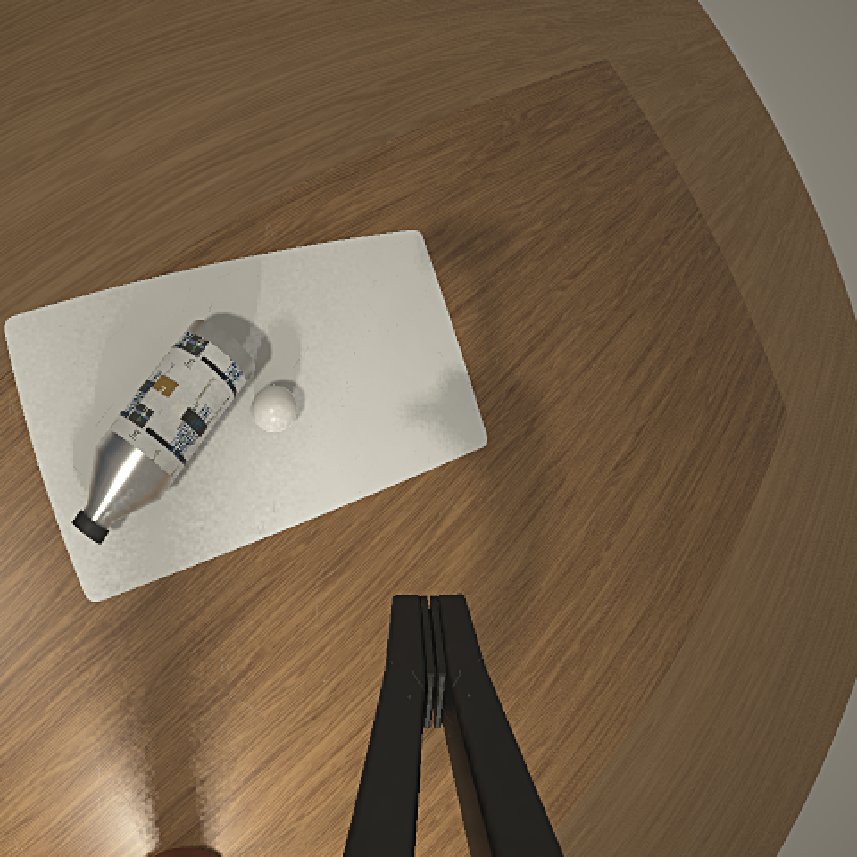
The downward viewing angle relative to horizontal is 57 deg.
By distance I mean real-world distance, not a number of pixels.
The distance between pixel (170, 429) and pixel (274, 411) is 10 cm.
